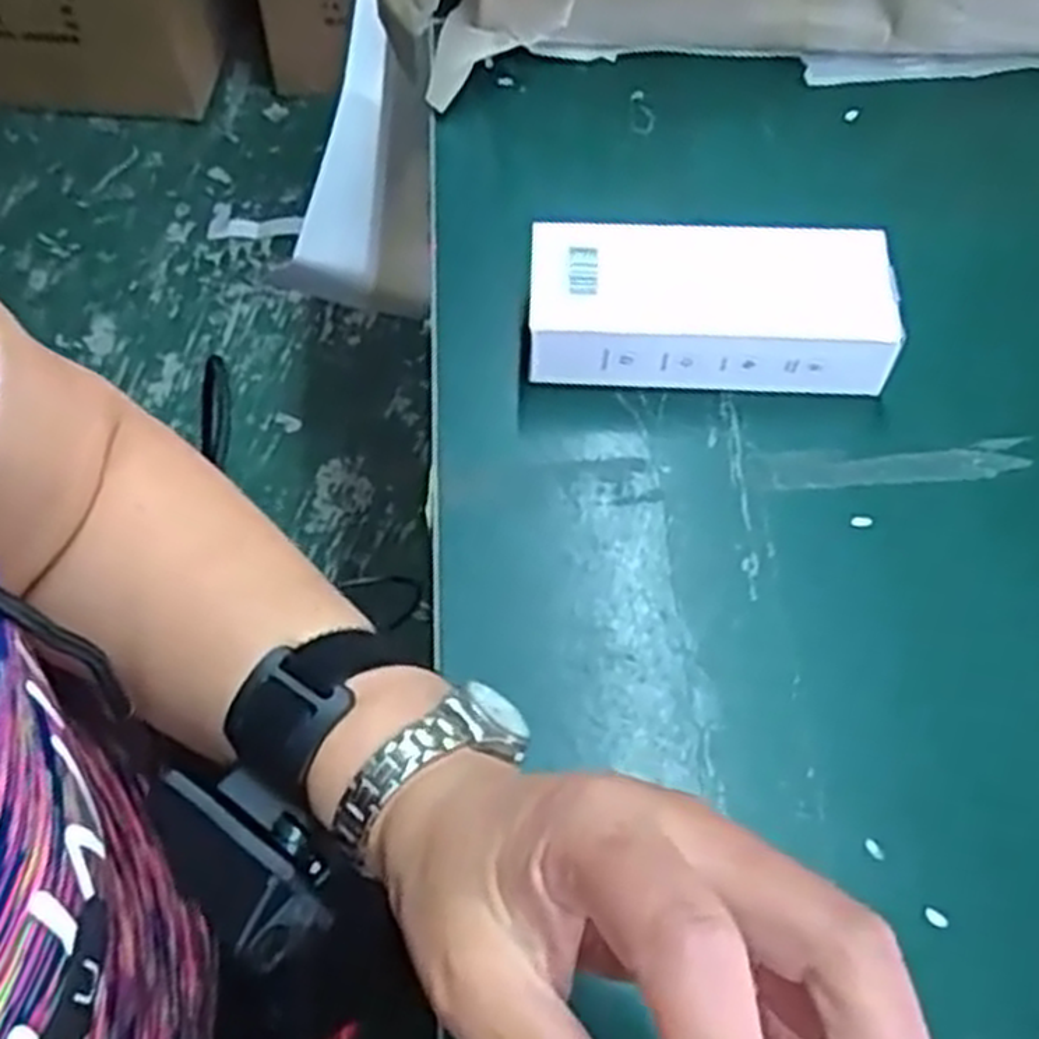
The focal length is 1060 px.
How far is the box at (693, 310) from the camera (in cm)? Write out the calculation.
Edge pixels: (529, 303), (901, 315)
Physical size ≈ 17.0 cm
Apparent size = sqrt((901 - 529)^2 + (315 - 303)^2) = 372 px
Distance = focal length * physical size / apparent size = 1060 * 17.0 / 372 = 48.4 cm
